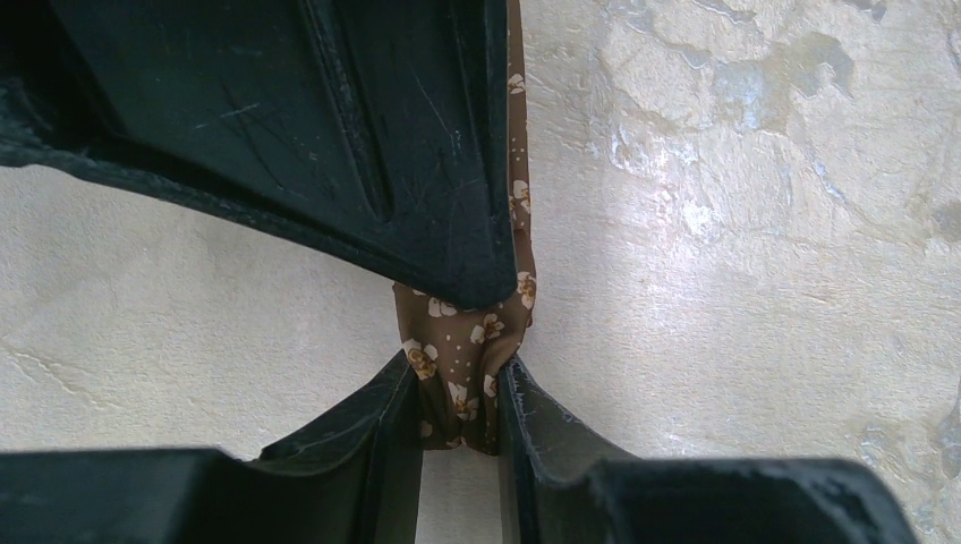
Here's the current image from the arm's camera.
end effector tip to the fabric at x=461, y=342 distance:
3 cm
